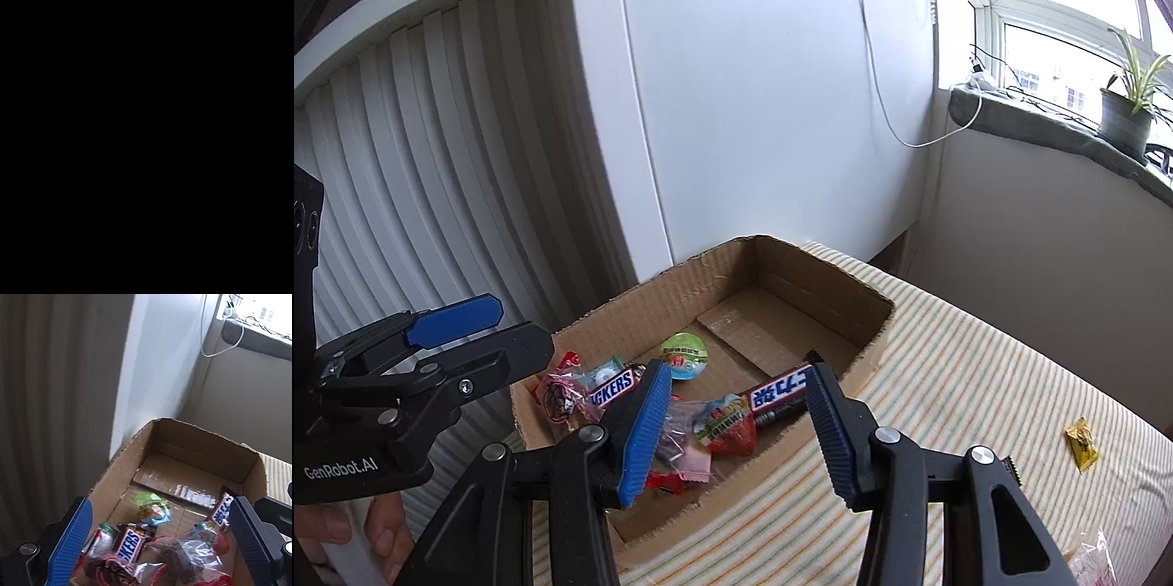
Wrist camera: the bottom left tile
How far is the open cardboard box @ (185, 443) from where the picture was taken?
34.8 cm.

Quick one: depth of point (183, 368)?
53.2 cm.

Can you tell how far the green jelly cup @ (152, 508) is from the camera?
25.7 cm.

